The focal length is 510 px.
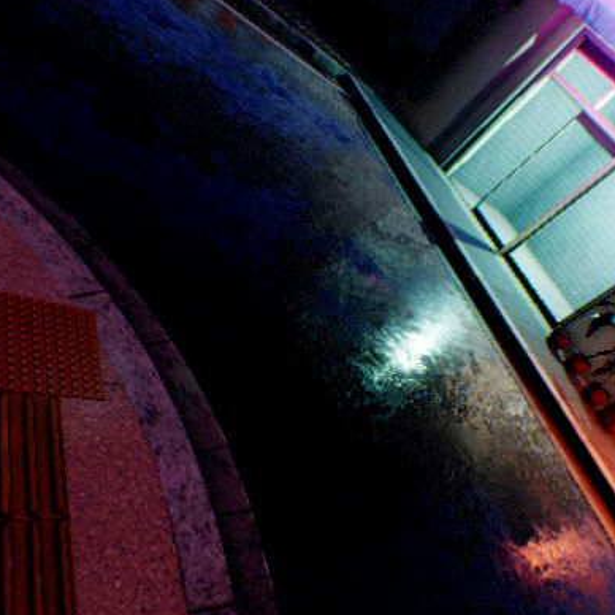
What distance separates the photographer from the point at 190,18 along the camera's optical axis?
7089 mm

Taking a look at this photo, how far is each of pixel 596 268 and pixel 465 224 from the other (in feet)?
13.1

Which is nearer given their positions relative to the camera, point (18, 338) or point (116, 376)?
point (18, 338)

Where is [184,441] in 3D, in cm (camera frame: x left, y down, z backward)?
(57, 63, -226)

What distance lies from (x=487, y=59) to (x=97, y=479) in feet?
36.6

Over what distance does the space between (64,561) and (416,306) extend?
487cm

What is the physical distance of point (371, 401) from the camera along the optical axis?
13.0 ft

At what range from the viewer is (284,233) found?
485cm

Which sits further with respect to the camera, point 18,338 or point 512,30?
point 512,30

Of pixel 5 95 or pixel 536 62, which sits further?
pixel 536 62

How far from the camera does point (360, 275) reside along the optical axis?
17.8ft

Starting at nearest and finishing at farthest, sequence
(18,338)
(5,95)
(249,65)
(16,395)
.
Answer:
(16,395)
(18,338)
(5,95)
(249,65)

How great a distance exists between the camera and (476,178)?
11893 millimetres

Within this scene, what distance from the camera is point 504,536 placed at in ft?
13.1

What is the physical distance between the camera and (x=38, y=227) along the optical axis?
2.54m

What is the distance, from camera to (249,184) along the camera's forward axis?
503 centimetres

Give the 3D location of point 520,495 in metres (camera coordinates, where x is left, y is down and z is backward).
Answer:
(-1.98, 1.78, -4.65)

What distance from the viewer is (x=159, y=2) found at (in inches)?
261

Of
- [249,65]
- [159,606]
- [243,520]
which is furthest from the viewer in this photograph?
[249,65]

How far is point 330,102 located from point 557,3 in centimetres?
438

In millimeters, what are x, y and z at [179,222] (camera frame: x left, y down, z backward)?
(953, -597, -3806)

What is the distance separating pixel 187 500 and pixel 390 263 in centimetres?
464

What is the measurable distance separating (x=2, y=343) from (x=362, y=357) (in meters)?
2.90
